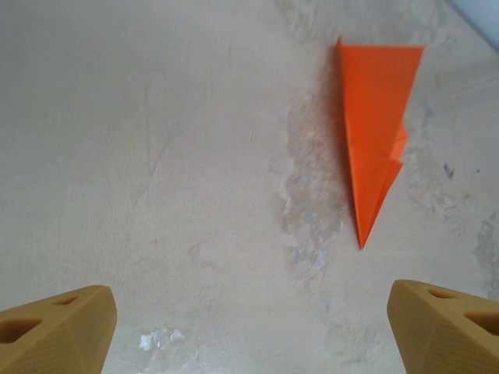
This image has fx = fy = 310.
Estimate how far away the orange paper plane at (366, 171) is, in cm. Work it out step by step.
Physical span ≈ 18.8 cm
Edge pixels: (360, 244), (379, 46)
Apparent span = √((379 - 360)² + (244 - 46)²) = 199 px
Distance from the camera = focal length × physical span / apparent span = 310 × 18.8 / 199 = 29.3 cm
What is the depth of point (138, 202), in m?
0.19
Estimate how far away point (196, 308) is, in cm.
20.7
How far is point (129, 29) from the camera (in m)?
0.20
